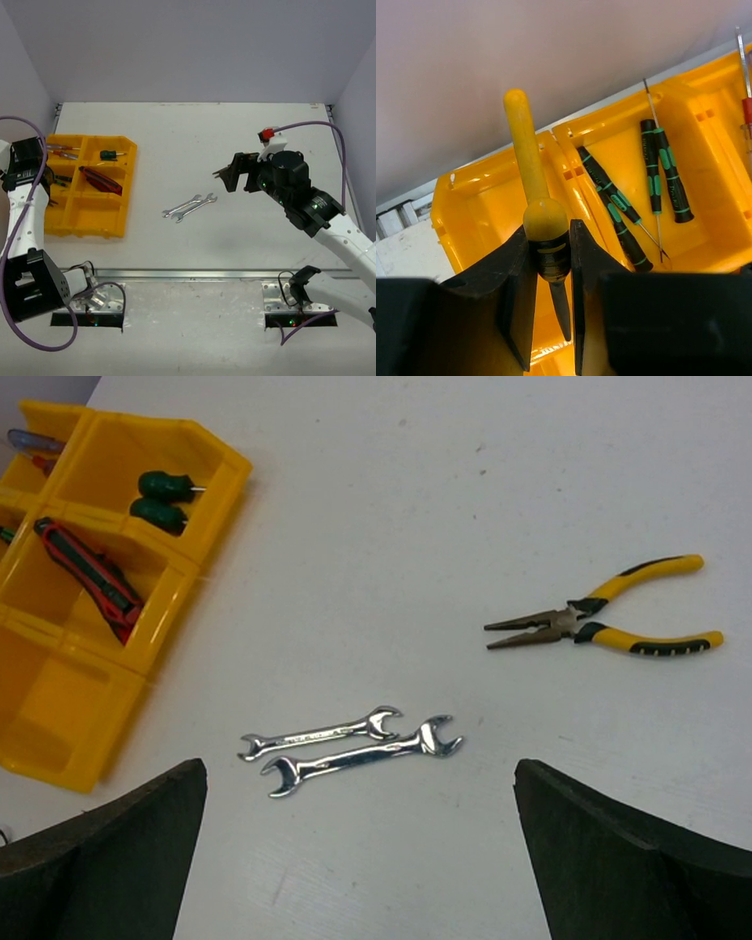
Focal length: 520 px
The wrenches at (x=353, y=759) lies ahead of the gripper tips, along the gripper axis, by sixteen centimetres.
